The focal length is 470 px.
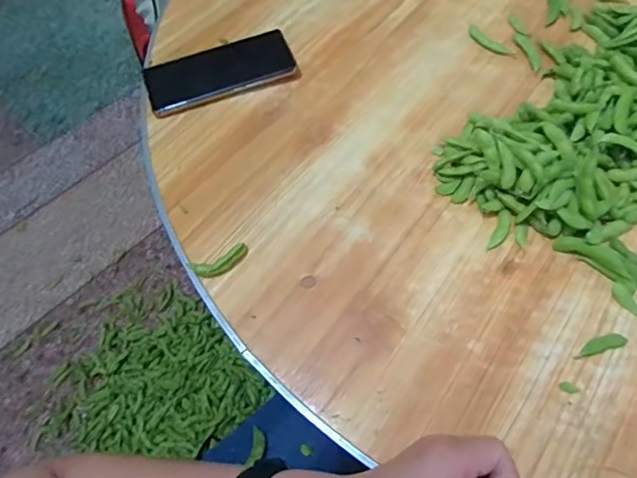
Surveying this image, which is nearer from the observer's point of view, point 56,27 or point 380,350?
point 380,350

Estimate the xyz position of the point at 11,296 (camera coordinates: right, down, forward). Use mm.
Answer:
(-719, 135, 1223)

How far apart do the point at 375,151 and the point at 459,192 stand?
0.10m

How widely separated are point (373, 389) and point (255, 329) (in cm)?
11.1

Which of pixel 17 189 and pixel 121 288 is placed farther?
pixel 17 189

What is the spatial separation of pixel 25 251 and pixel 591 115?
4.327ft

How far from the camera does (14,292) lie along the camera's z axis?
122.9 cm

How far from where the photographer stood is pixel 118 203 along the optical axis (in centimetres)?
137.2

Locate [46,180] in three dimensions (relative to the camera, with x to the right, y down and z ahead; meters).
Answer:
(-0.746, -0.165, 1.418)

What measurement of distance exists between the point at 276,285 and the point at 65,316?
979 millimetres

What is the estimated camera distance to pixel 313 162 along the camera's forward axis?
0.49 metres

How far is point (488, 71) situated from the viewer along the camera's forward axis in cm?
53.3

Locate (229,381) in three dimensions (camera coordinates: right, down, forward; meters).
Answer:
(-0.187, 0.308, 1.061)

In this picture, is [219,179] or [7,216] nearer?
[219,179]

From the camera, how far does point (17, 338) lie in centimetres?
118.7

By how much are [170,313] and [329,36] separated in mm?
843

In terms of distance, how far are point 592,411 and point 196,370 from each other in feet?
2.91

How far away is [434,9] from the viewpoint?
1.963 feet

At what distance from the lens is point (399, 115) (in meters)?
0.51

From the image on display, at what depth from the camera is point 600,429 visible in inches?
13.29

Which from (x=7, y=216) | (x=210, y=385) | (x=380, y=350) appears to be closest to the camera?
(x=380, y=350)

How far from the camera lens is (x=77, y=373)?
1.15 m

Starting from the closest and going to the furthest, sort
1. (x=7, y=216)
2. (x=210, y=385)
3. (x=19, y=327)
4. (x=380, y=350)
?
(x=380, y=350)
(x=210, y=385)
(x=19, y=327)
(x=7, y=216)
